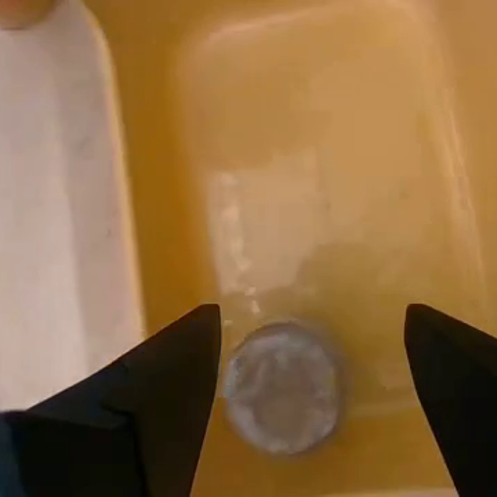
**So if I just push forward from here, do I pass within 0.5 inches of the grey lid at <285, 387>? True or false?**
false

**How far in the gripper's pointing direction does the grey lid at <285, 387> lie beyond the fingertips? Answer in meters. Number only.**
0.014

